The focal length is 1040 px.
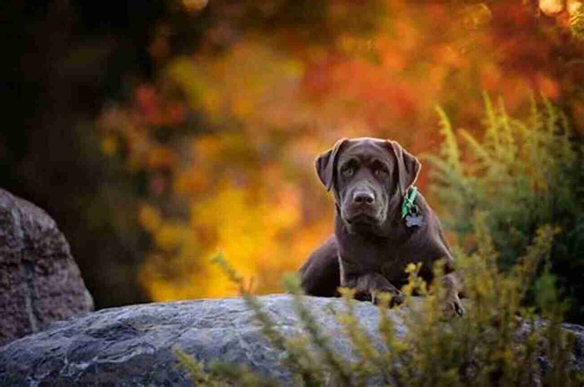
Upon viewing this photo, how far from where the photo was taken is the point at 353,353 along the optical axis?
4.20 m

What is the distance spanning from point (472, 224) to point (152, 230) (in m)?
4.93

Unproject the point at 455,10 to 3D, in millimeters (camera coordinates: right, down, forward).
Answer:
(1212, -1358, 7668)

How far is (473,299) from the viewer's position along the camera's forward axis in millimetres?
3361

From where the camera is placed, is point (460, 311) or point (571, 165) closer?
point (460, 311)

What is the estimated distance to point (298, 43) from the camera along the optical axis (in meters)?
11.0

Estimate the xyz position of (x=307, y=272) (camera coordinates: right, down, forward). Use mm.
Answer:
(83, 426, 5551)

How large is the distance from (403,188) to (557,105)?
9.30 feet

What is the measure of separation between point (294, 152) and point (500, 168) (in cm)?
723

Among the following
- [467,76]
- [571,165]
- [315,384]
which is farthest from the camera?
[467,76]

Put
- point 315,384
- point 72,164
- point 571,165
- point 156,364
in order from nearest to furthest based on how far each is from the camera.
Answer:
point 315,384
point 156,364
point 571,165
point 72,164

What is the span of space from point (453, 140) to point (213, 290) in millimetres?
4612

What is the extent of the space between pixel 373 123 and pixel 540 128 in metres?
3.51

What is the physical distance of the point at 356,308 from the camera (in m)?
4.61

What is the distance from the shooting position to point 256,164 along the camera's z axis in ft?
41.7

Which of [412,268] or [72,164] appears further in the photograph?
[72,164]

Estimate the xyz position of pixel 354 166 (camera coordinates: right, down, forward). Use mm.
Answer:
(289, -123, 4762)

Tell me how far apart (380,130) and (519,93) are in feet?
6.26

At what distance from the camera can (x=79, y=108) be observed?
34.1ft

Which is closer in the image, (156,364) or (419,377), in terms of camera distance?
(419,377)

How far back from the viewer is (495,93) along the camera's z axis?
8.45 metres

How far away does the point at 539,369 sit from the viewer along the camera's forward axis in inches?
171

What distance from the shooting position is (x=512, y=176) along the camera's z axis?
6.91m
